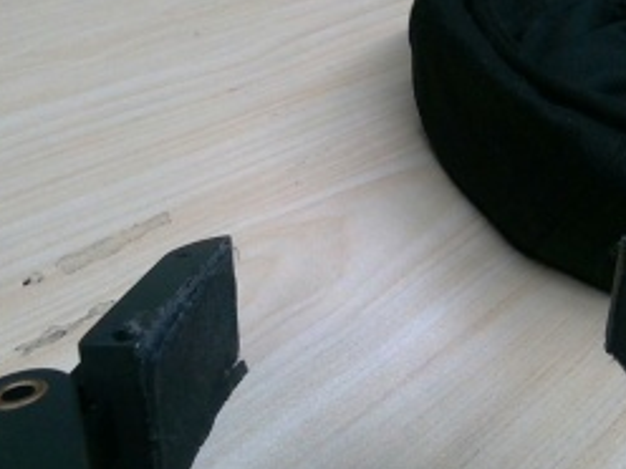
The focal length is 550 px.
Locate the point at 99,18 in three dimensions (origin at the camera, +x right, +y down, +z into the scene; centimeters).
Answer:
(-11.0, -11.2, 29.9)

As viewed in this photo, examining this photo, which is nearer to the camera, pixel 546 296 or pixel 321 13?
pixel 546 296

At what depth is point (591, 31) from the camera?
0.683 feet

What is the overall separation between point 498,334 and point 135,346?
13.3 cm

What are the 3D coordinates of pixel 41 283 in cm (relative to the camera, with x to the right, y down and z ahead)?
(-8.7, 1.6, 18.9)

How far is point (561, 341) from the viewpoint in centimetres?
16.9

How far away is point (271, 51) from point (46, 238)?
14.2 centimetres

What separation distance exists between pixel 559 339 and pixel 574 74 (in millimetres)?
94

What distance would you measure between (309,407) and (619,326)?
9.3 centimetres

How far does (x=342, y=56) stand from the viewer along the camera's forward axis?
0.278 m

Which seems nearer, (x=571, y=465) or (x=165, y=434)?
(x=165, y=434)

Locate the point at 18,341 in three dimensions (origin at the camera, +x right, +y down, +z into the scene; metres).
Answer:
(-0.088, 0.032, 0.175)

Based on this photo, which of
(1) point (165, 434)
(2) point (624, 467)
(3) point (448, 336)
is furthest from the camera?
(3) point (448, 336)

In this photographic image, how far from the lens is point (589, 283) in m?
0.183

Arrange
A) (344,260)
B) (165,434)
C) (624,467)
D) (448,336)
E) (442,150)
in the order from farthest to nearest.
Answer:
1. (442,150)
2. (344,260)
3. (448,336)
4. (624,467)
5. (165,434)

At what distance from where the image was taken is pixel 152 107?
25.0cm

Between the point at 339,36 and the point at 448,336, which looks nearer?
the point at 448,336

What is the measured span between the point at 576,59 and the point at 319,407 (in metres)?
0.153

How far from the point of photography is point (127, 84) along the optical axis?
0.261 metres

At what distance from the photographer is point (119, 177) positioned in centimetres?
22.1

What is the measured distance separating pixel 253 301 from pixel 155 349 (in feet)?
0.372

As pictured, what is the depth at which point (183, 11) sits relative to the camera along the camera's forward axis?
12.03 inches

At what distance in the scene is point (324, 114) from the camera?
246mm
